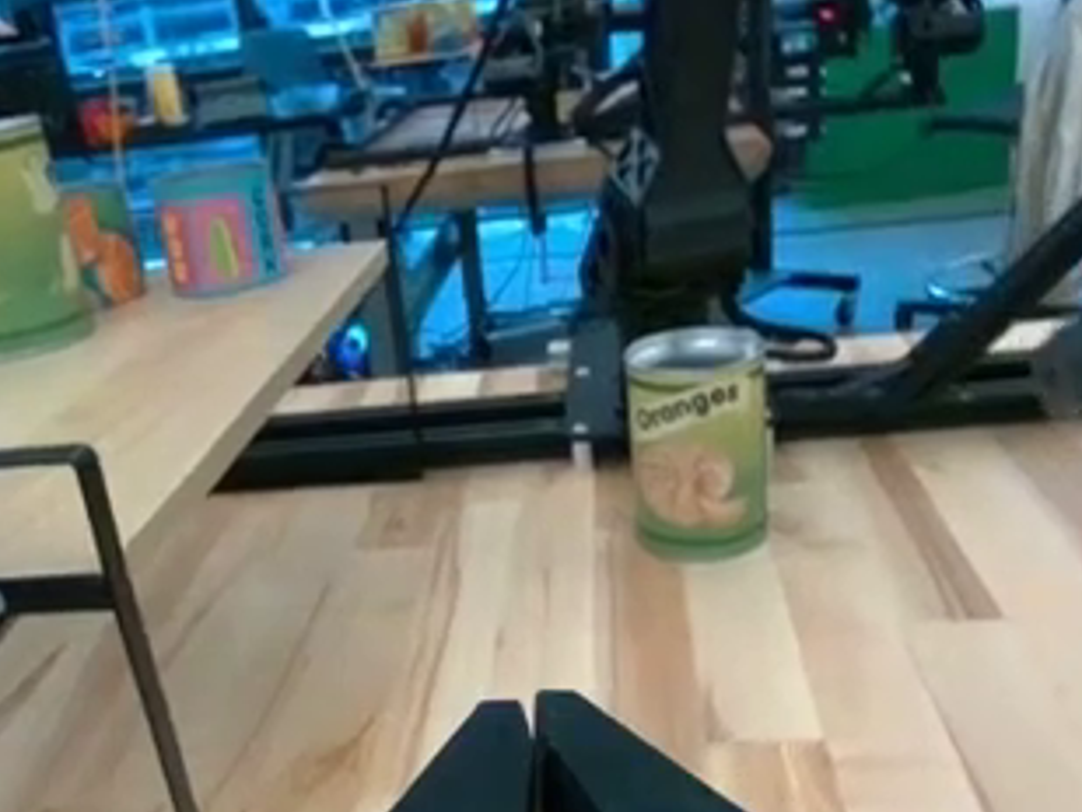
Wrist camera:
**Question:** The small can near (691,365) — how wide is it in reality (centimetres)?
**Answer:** It measures about 6 cm.

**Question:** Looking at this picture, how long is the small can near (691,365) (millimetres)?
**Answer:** close to 111 mm

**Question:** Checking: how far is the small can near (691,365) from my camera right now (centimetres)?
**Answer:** Close to 54 cm.

